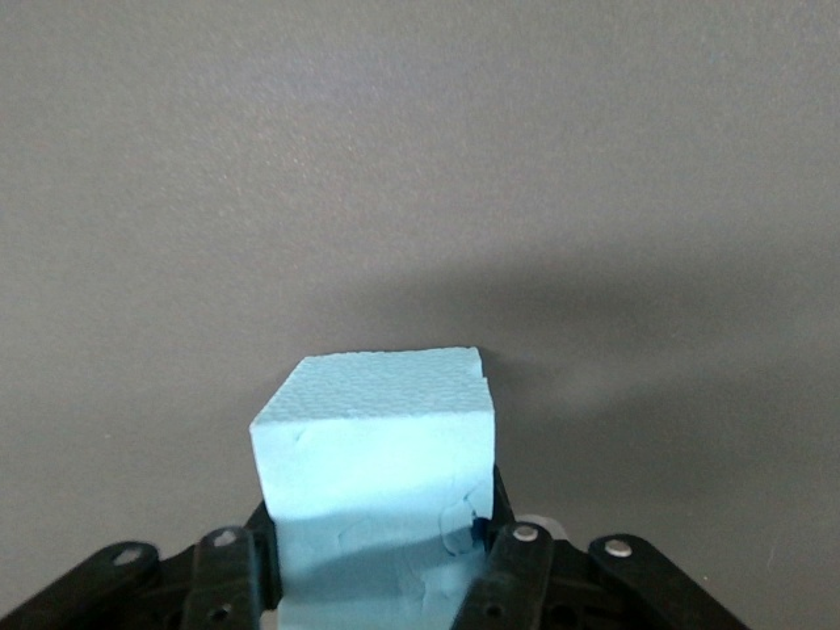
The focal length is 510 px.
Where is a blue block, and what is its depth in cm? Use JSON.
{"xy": [374, 440], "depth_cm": 12.0}
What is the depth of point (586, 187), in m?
0.16
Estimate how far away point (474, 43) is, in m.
0.15
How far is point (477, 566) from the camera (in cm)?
12.7
